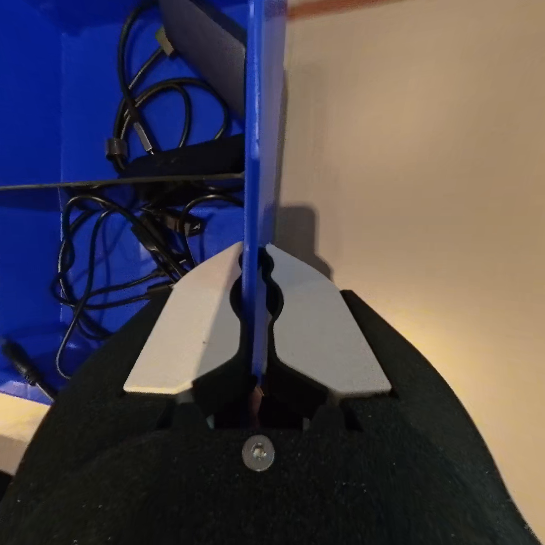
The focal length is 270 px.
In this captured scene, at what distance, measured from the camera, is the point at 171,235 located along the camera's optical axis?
19.5cm

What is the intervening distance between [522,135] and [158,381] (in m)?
0.342

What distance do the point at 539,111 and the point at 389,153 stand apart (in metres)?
0.124

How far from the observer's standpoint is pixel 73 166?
0.208 metres

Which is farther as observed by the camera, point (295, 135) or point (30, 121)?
point (295, 135)

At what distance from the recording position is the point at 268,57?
10.2 cm

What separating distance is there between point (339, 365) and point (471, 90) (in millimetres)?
322

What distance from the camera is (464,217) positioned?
0.252 m

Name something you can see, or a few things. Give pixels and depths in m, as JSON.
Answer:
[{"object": "blue plastic bin", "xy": [25, 85], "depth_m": 0.184}, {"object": "thin black divider", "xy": [42, 186], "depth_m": 0.154}, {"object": "black hub", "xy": [188, 158], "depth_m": 0.168}]

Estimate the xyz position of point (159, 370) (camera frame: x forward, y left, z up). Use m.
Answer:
(0.066, 0.028, -0.024)

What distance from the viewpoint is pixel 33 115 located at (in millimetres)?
191

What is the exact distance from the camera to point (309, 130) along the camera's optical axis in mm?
291

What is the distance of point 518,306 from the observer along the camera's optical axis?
0.237m

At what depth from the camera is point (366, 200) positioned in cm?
27.2

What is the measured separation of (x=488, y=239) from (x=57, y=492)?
1.014 feet

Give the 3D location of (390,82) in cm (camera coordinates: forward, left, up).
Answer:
(27.8, -11.9, 19.5)

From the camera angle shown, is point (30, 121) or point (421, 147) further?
point (421, 147)

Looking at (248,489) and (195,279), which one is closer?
(248,489)
